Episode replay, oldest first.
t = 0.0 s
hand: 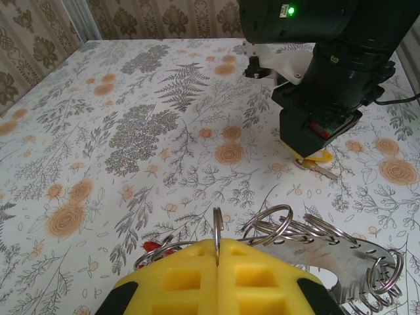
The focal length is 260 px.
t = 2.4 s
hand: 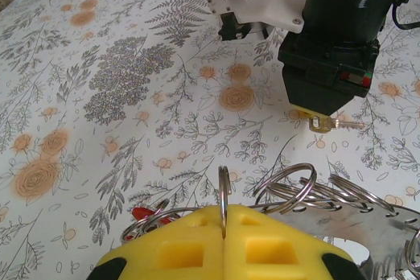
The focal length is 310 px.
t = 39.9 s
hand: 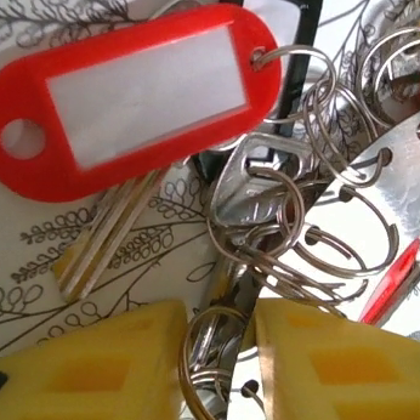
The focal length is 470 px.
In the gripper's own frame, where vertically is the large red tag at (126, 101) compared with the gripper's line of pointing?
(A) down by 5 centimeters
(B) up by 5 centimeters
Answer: (B)
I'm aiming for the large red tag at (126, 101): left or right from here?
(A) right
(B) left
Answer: (B)
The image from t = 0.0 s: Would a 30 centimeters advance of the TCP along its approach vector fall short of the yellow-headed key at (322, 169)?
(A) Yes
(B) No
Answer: (B)
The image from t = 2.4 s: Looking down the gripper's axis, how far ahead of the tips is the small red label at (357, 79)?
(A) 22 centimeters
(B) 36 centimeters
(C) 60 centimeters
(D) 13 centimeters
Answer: (D)
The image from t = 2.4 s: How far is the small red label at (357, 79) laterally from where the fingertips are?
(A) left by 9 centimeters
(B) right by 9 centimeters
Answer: (B)
